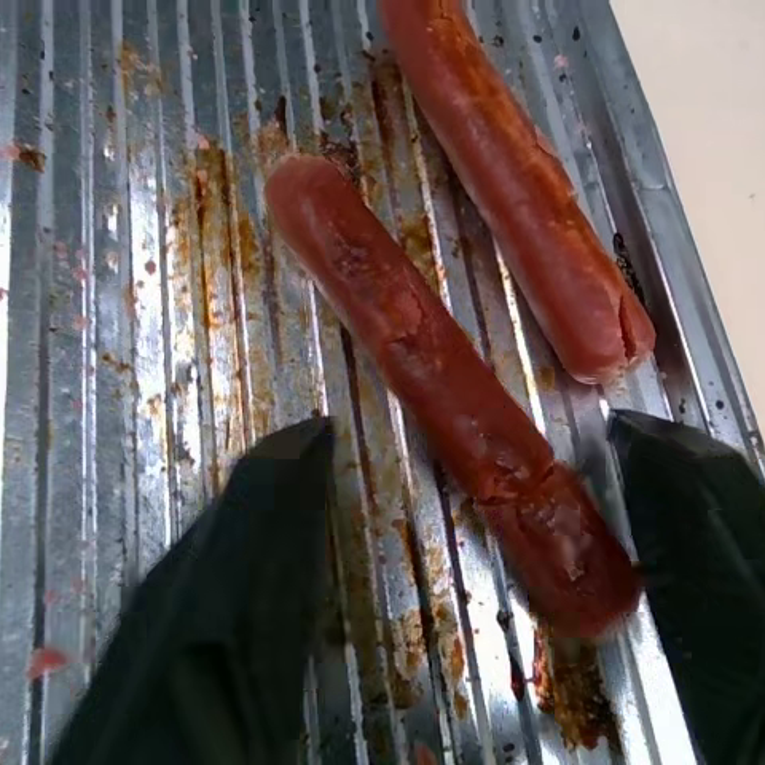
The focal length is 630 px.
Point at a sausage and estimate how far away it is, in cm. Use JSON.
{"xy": [596, 325], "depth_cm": 10.5}
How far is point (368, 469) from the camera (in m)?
0.109
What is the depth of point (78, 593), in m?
0.100
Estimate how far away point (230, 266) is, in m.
0.121
